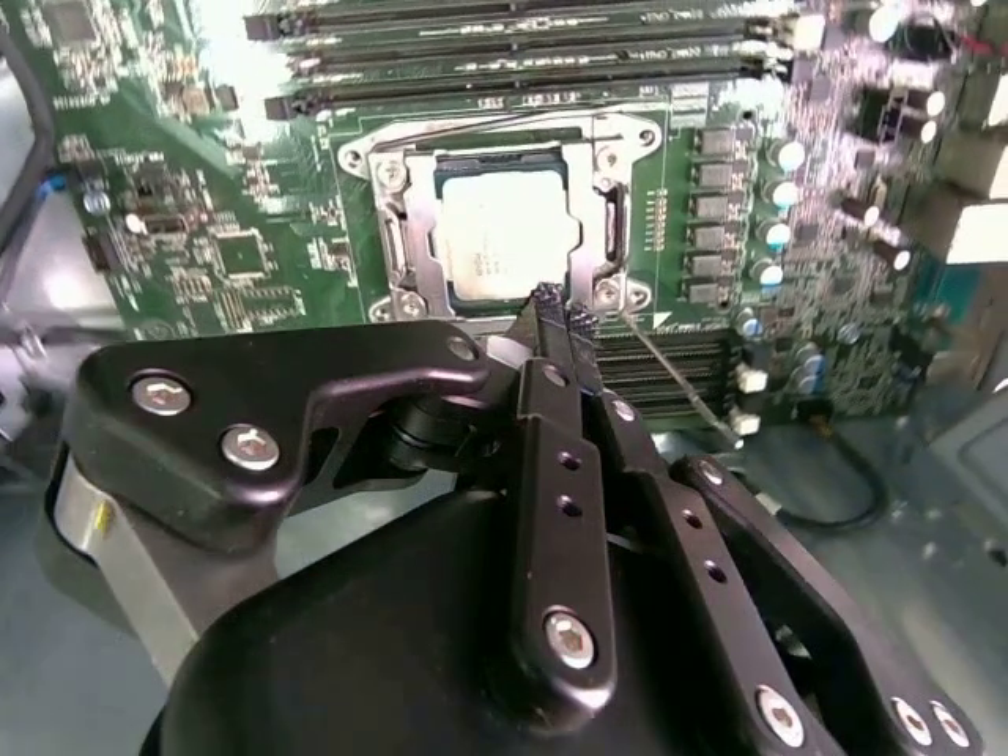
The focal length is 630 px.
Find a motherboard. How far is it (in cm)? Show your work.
Location: (733, 177)
Endpoints: (81, 216), (993, 216)
Apparent size = 993 − 81 = 912 px
Real size ≈ 28.9 cm
Depth = focal length × real size ÷ apparent size = 630 × 28.9 ÷ 912 = 20.0 cm
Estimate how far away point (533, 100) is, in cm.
19.1
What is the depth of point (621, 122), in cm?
19.5
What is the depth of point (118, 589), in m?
0.072
